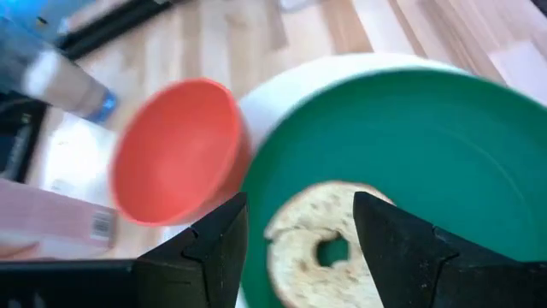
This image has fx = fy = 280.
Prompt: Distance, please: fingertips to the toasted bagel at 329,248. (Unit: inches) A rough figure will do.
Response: 5 in

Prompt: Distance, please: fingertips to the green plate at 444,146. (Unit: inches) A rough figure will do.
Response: 7 in

